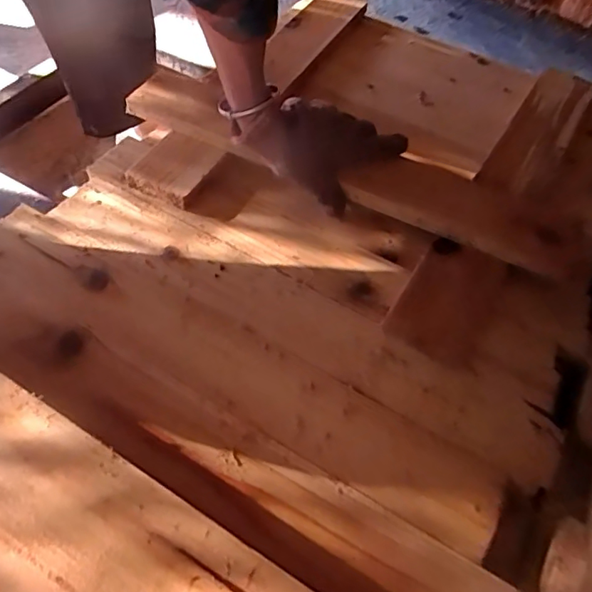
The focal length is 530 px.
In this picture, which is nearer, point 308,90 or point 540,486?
point 540,486

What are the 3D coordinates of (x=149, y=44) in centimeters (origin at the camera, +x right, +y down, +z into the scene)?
(-20.2, -34.8, 70.2)

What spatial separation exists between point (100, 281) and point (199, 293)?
92 mm

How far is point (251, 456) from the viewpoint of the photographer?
400 mm

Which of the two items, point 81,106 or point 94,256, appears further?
point 81,106

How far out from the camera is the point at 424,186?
1.810 ft

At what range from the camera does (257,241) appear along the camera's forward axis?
0.524 metres

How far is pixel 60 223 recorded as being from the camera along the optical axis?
0.507 meters

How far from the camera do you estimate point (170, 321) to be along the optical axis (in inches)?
18.10

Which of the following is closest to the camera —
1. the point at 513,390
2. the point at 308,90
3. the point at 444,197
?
the point at 513,390

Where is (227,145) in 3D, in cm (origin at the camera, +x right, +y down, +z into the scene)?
(-7.4, -16.3, 55.8)

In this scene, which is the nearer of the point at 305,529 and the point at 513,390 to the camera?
the point at 305,529

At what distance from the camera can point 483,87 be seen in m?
0.737

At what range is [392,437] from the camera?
425 mm

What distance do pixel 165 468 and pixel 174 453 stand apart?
1.3cm

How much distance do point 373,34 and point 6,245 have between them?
56.5 centimetres

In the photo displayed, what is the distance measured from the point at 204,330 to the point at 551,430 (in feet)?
0.966

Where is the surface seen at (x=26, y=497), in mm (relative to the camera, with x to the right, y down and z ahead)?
(-170, 127, 332)

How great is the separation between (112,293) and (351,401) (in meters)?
0.230

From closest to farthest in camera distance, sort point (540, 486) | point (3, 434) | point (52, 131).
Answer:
1. point (3, 434)
2. point (540, 486)
3. point (52, 131)

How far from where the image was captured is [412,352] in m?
0.467

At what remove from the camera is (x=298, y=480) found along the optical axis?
0.397 meters

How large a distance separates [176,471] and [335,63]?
0.567 meters
